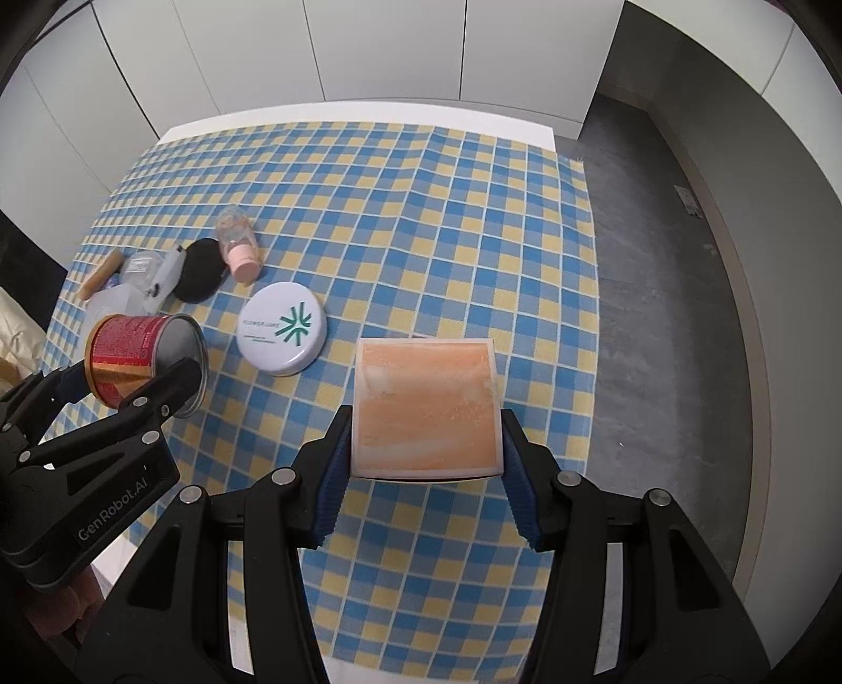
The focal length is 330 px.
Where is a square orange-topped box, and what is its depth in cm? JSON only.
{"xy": [425, 421], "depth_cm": 10.2}
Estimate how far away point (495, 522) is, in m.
0.151
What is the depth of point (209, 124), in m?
0.298
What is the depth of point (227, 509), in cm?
6.3
